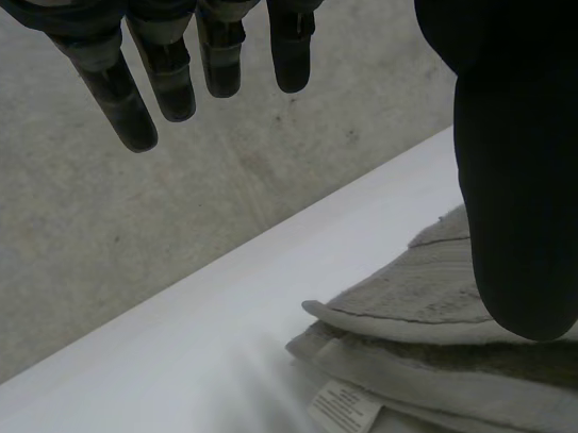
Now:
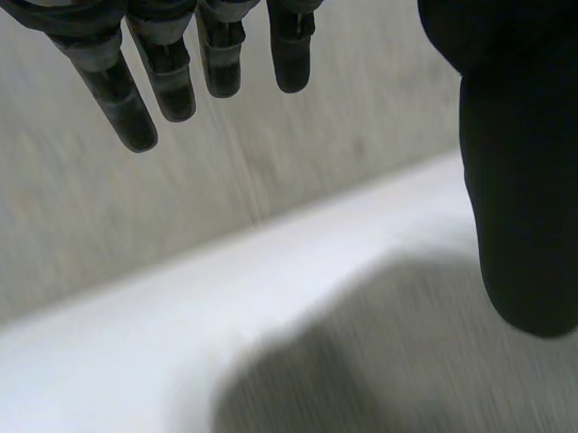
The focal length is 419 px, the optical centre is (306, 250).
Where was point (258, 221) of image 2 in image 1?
[264, 225]
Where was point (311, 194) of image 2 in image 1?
[313, 190]
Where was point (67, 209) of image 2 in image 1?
[73, 238]
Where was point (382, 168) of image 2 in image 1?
[379, 155]
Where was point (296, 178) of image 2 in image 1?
[296, 176]
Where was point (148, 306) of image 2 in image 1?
[170, 320]
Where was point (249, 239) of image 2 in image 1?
[259, 242]
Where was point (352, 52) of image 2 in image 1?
[332, 46]
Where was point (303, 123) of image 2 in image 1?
[295, 121]
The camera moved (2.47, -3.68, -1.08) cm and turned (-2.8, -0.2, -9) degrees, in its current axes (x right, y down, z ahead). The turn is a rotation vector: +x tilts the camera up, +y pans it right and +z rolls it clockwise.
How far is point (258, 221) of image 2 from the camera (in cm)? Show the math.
Same point in image 1: (264, 225)
Lens distortion: small
Corrected for the turn = (264, 225) rotated by (2.8, 0.2, 9) degrees = (271, 198)
Parallax in y = 198 − 221 = -23 px
Pixels from centre = 198 − 250 = -52 px
Depth = (focal length × move down − pixels from centre × move ahead) ÷ parallax = (419 × (-3.68) − (-52) × (-1.08)) ÷ (-23) = (-1541.92 − 56.16) ÷ (-23) = -1598.08 ÷ (-23) = 69.5 cm
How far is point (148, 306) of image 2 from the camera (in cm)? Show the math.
Same point in image 1: (170, 320)
Lens distortion: small
Corrected for the turn = (170, 320) rotated by (2.8, 0.2, 9) degrees = (165, 277)
Parallax in y = 277 − 306 = -29 px
Pixels from centre = 277 − 250 = 27 px
Depth = (focal length × move down − pixels from centre × move ahead) ÷ parallax = (419 × (-3.68) − 27 × (-1.08)) ÷ (-29) = (-1541.92 − (-29.16)) ÷ (-29) = -1512.76 ÷ (-29) = 52.2 cm
